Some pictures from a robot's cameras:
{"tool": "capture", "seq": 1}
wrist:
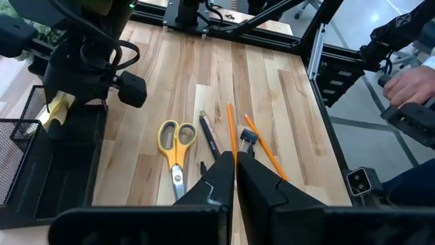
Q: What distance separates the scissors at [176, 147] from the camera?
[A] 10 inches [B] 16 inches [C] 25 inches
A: B
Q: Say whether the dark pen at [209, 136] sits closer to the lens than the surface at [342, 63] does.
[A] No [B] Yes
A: B
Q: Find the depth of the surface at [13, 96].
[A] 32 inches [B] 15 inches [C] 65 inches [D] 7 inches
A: B
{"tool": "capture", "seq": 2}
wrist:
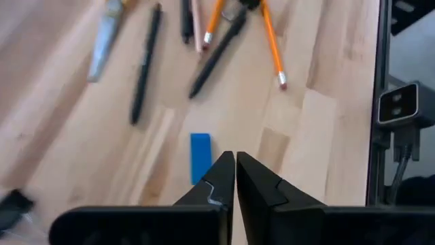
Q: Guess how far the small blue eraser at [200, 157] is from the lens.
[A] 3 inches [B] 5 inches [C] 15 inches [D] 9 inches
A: D
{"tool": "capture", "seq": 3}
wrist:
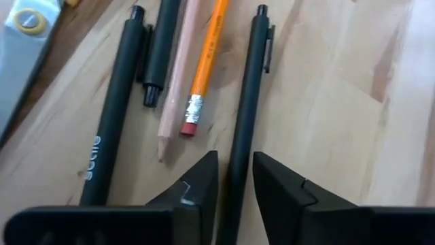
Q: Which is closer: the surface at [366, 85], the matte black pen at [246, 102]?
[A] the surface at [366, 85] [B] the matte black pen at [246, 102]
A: B
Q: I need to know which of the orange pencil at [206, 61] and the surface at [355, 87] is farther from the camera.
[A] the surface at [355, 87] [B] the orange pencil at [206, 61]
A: A
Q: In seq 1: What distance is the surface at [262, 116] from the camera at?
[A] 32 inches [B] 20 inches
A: B
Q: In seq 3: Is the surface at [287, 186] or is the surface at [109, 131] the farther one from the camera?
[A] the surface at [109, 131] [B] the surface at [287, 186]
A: A
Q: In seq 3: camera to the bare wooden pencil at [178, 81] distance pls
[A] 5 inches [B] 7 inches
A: A
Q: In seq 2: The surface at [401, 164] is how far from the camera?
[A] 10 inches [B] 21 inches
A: A
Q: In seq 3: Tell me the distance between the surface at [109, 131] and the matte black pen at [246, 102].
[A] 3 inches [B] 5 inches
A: A
